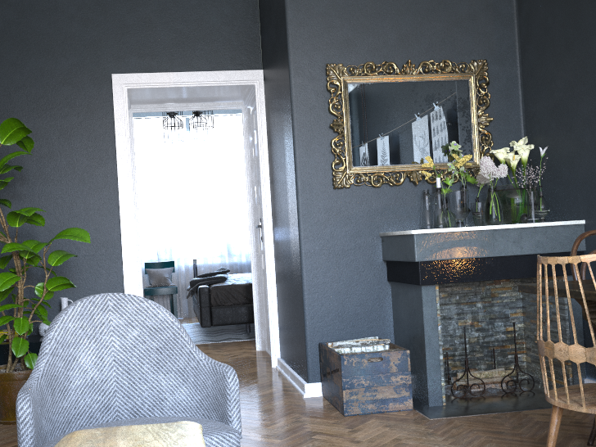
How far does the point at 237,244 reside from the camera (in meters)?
10.0

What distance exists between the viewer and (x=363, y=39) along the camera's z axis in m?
4.57

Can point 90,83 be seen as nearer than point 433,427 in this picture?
No

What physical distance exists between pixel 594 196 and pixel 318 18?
1923 mm

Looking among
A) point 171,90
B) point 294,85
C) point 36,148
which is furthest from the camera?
point 171,90

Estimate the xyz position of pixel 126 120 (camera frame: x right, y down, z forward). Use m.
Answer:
(-1.28, -0.77, 5.38)

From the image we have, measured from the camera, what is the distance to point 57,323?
220 centimetres

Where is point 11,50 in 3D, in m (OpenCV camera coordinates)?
(-2.10, -1.27, 5.27)

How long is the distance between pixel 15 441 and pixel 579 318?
3136 mm

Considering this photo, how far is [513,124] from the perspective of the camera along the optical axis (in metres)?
4.72

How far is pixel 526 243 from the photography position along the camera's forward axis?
4.06m

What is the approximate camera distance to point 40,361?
6.96ft

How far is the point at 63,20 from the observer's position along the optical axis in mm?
5345

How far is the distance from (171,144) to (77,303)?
783 cm

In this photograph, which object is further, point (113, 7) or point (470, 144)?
point (113, 7)

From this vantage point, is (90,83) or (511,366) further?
(90,83)

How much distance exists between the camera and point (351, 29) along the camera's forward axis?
15.0 ft

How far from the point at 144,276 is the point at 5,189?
467cm

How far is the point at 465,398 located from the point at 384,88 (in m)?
1.92

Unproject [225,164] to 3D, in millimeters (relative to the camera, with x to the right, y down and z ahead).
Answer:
(-1011, -814, 10089)

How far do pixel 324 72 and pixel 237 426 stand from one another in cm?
282

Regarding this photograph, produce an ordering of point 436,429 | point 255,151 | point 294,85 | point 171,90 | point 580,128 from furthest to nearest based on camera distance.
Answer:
point 255,151, point 171,90, point 294,85, point 580,128, point 436,429

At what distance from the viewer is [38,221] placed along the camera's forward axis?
4449mm
